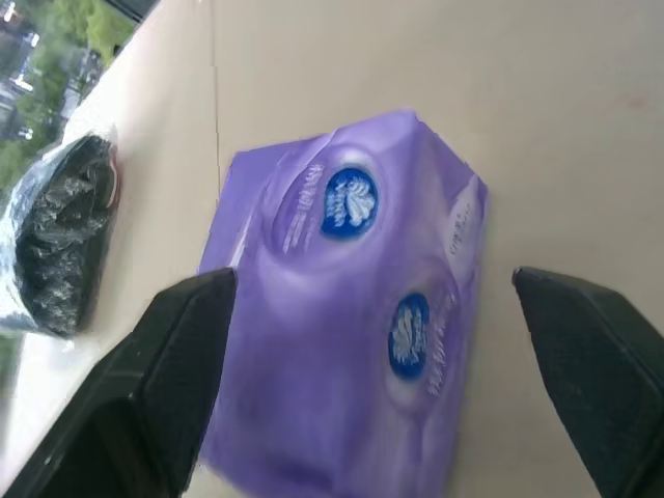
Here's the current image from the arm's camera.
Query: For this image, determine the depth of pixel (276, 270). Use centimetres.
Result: 10.9 centimetres
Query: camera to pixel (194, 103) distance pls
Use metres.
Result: 0.330 metres
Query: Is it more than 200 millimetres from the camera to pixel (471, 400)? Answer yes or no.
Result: No
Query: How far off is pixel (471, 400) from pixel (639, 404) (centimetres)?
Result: 6.2 centimetres
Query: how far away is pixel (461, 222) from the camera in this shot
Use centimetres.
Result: 12.3 centimetres
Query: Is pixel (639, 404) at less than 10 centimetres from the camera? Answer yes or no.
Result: Yes
